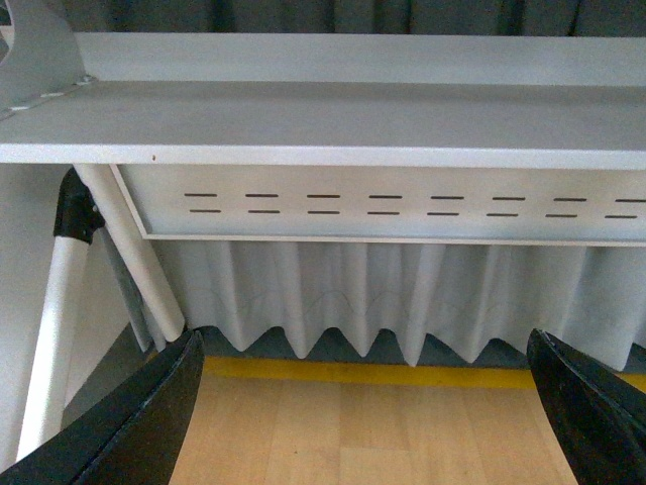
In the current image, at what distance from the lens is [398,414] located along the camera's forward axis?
28.91 inches

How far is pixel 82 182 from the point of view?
0.537 meters

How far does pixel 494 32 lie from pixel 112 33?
486 mm

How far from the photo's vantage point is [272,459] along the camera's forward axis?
26.35 inches

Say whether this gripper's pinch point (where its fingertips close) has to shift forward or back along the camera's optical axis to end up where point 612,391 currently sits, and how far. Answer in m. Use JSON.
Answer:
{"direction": "back", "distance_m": 0.028}

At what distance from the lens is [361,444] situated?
69.1 cm

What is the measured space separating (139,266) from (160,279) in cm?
5.5

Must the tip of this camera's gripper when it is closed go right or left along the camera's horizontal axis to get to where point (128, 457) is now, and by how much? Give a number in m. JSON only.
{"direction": "left", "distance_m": 0.043}

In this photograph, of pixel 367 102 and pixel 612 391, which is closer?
pixel 612 391

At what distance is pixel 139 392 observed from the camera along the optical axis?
7.5 centimetres

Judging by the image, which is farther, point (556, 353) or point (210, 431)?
point (210, 431)

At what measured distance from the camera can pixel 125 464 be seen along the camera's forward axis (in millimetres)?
69

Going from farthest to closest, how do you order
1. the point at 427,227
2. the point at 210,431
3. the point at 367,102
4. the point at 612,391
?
the point at 210,431 → the point at 427,227 → the point at 367,102 → the point at 612,391

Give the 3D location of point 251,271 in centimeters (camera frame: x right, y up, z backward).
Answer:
(-13.3, -4.3, -75.5)

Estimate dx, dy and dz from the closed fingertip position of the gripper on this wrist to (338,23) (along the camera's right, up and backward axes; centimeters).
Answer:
(1.1, 30.5, -40.5)

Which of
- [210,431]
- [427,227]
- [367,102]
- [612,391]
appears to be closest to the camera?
[612,391]

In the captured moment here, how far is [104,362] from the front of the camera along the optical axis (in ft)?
2.209

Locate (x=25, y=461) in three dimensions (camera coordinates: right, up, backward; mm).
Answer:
(-46, -33, -62)

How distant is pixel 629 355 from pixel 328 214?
61.3 cm

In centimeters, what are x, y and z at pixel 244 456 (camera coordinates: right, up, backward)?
(-13.1, -34.7, -67.0)

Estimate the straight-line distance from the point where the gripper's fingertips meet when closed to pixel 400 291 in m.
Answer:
0.657

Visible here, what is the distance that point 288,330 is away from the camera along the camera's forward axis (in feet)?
2.578

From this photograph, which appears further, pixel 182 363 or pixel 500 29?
pixel 500 29

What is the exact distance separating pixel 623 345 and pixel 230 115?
758mm

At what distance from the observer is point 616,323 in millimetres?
701

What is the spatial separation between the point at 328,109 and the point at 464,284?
44.2 centimetres

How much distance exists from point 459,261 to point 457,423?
29.2 centimetres
